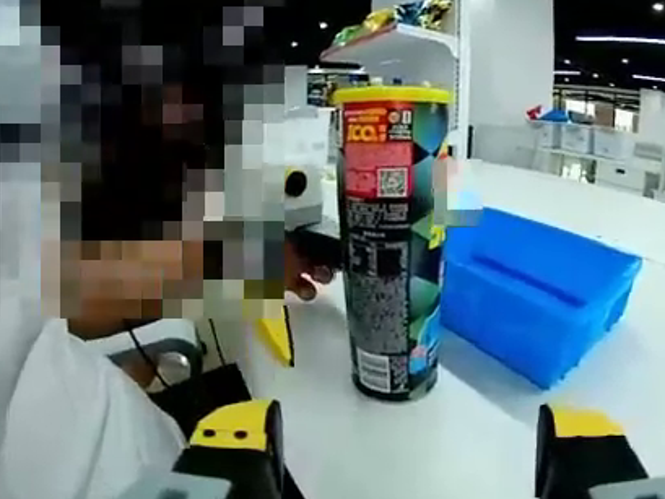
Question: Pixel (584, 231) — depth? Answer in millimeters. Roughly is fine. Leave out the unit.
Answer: 510

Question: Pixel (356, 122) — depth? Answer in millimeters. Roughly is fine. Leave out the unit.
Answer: 167

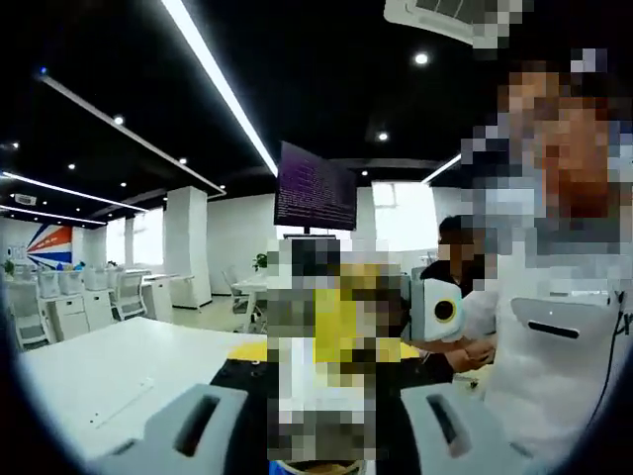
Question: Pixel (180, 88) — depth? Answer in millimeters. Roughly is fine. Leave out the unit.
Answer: 1497

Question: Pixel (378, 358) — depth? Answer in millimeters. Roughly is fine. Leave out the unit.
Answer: 78

